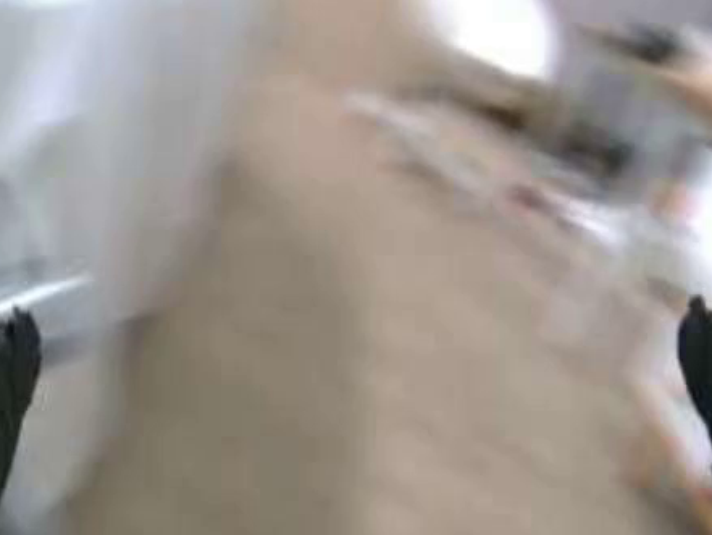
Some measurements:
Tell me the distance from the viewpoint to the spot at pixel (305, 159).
About 2.652 m
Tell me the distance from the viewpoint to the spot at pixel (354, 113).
About 3.634 m
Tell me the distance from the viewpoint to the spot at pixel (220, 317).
About 1.547 m
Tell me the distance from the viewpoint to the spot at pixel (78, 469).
About 0.987 m
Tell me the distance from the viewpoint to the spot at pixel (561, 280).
About 3.387 m
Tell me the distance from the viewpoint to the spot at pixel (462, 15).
About 3.342 m
